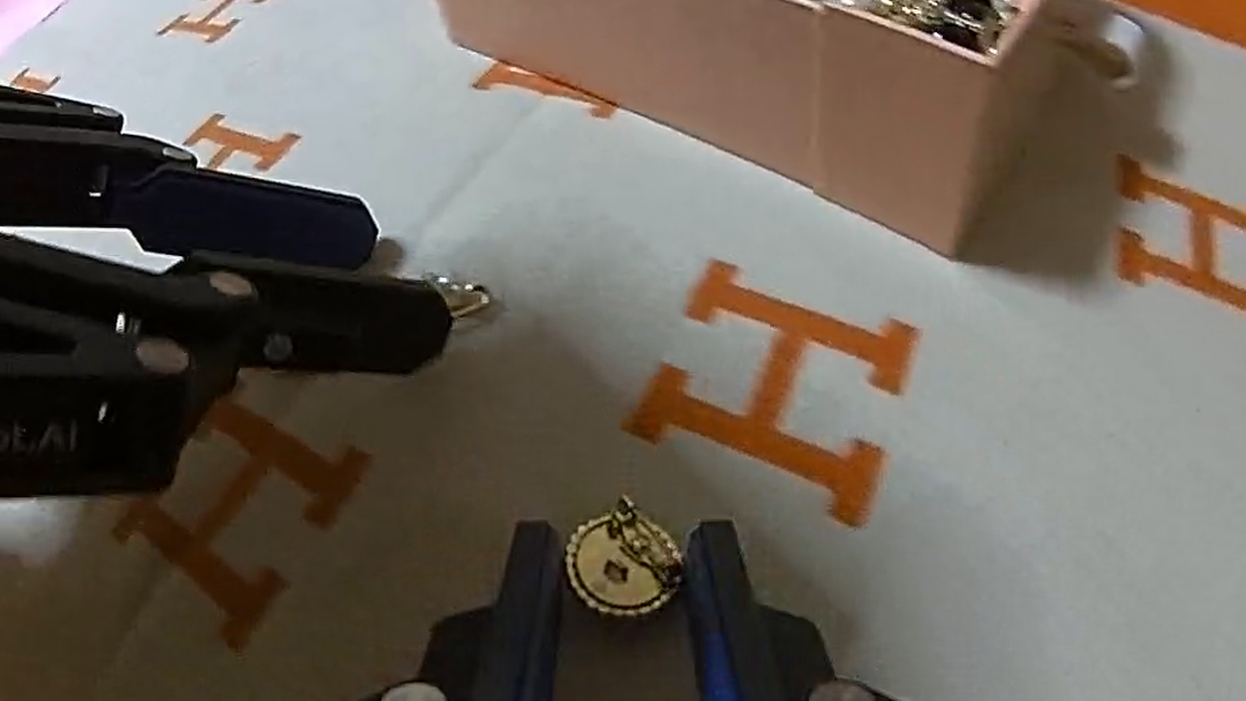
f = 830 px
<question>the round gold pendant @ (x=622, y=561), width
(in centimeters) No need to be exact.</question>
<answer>2 cm or so.</answer>
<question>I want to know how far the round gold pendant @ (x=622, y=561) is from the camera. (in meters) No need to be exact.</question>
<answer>That's 0.12 m.</answer>
